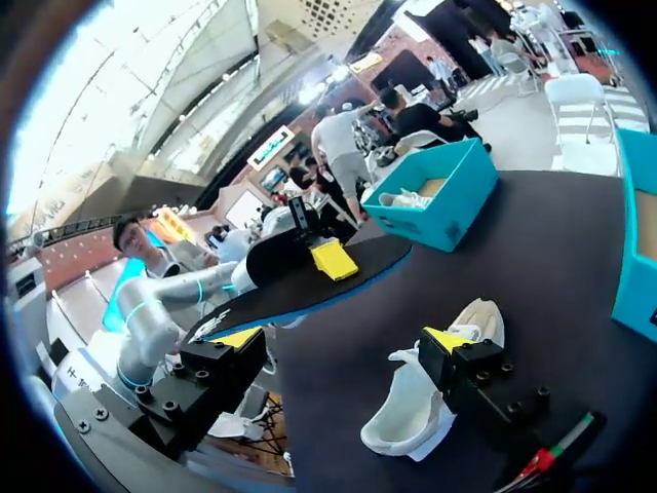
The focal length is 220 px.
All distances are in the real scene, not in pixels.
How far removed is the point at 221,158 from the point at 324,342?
743.5 cm

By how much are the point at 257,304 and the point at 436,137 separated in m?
1.805

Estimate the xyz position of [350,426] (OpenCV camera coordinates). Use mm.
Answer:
(15, 358, 338)

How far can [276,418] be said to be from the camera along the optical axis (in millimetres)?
1505

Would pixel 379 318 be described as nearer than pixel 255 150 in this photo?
Yes

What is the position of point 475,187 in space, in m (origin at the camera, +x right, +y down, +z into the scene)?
(0.341, -0.168, 0.463)

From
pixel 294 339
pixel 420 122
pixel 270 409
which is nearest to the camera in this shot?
pixel 294 339

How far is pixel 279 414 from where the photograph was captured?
152.4cm

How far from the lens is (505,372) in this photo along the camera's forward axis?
55 mm

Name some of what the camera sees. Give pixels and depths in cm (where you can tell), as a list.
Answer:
- shoe (427,405)
- insole (308,282): 18.3 cm

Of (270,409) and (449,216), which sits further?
(270,409)

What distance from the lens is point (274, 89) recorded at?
485.4 centimetres

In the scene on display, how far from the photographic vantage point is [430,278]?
1.591 ft

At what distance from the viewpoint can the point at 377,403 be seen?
34.7 centimetres

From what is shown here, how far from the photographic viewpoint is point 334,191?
2.901m

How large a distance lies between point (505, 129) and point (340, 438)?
128.89 inches

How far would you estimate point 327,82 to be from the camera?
5.042m

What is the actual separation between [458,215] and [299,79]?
22.942ft
